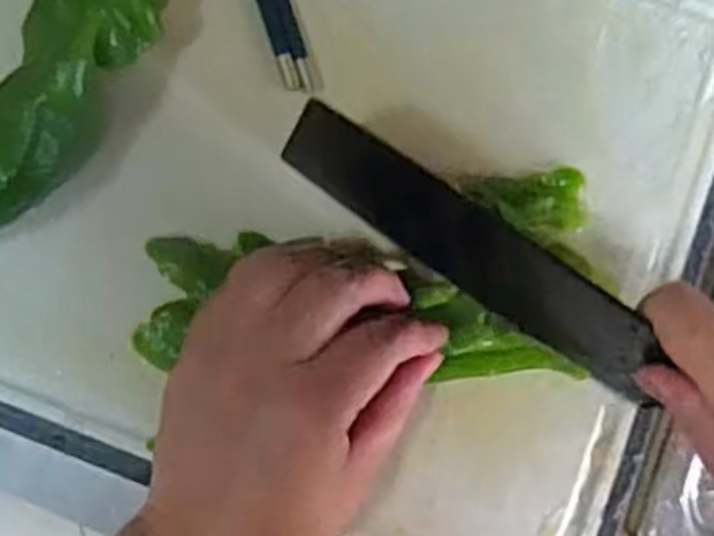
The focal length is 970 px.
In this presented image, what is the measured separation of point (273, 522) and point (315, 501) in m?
0.017

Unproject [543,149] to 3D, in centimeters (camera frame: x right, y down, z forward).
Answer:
(8.2, -5.2, 43.1)

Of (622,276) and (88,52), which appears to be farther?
(622,276)

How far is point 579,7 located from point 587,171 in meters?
0.075

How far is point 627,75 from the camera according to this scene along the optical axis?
43.7cm

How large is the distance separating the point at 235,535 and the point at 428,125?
0.190 meters

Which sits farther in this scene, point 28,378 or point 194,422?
point 28,378

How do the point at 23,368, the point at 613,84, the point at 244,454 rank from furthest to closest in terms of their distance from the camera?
the point at 613,84, the point at 23,368, the point at 244,454

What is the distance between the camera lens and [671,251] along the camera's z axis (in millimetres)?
430

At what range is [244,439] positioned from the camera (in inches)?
13.20

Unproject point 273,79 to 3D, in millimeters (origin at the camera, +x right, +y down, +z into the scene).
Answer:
(-36, -81, 410)

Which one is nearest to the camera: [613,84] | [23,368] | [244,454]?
[244,454]

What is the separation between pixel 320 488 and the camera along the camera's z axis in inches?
13.60

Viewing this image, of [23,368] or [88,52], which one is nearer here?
[88,52]

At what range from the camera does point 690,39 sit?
0.441 meters

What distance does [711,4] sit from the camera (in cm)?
44.3

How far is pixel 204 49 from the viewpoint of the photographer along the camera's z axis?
16.07 inches

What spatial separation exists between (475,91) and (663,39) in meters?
0.089

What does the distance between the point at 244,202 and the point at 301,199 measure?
0.024m

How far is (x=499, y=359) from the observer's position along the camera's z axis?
40.4 cm

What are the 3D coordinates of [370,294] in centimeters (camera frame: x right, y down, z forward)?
(0.5, 1.0, 35.8)

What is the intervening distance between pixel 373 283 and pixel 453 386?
0.075 m

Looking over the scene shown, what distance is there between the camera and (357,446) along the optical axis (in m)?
0.364
